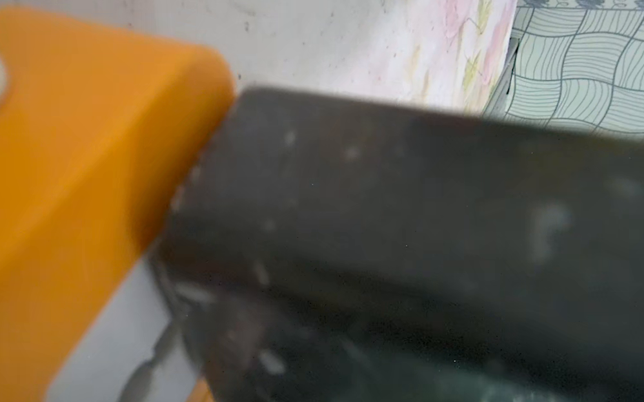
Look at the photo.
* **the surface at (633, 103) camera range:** 68cm
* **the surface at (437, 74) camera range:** 35cm
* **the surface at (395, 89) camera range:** 28cm
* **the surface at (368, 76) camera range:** 23cm
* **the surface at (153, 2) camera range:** 10cm
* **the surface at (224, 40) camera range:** 13cm
